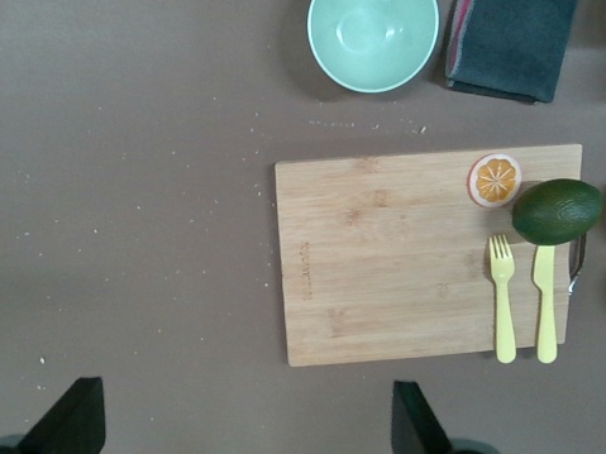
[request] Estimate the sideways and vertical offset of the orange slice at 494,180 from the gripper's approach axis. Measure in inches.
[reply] Right 9.2 in, then up 2.2 in.
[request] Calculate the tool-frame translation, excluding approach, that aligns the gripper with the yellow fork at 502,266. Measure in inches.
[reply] Right 9.9 in, then down 1.5 in.
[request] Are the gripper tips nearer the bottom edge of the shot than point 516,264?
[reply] Yes.
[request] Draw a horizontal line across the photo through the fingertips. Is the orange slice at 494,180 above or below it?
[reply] Above.
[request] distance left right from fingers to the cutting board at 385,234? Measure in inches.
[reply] Right 4.8 in.
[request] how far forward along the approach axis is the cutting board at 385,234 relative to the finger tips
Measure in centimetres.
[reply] 36.6 cm.
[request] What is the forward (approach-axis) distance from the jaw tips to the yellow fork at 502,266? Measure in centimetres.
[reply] 36.3 cm.
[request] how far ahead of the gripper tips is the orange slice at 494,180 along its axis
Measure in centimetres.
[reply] 35.8 cm.
